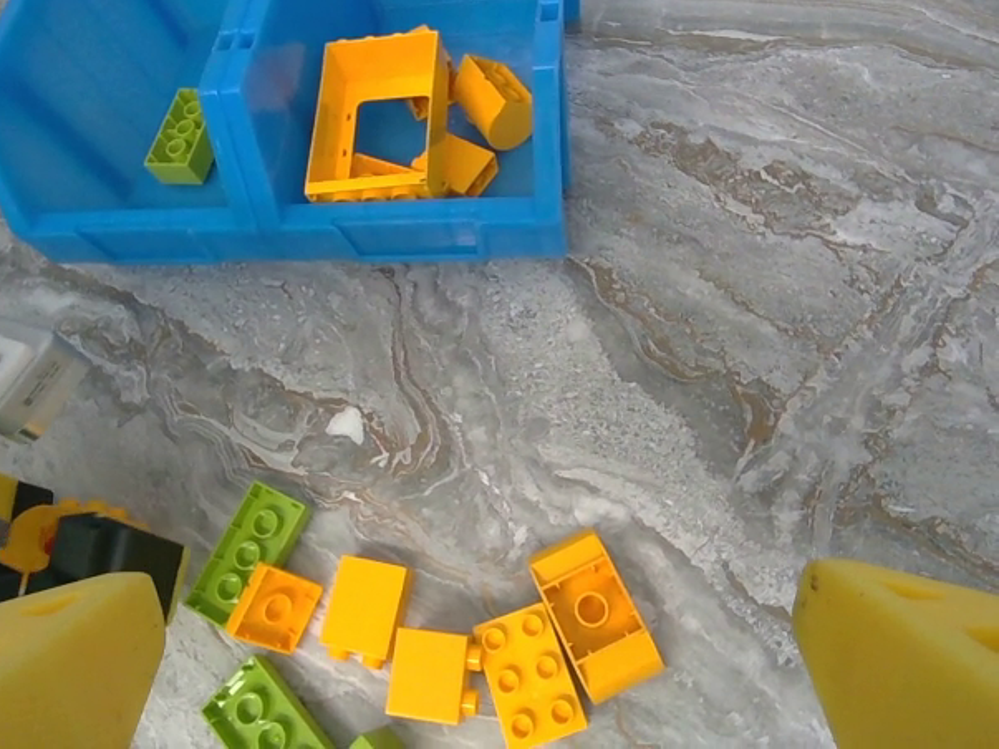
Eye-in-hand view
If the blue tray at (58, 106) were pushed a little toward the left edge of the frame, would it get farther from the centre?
yes
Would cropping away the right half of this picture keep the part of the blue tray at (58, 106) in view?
yes
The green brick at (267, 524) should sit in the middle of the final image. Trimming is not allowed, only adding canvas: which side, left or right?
left
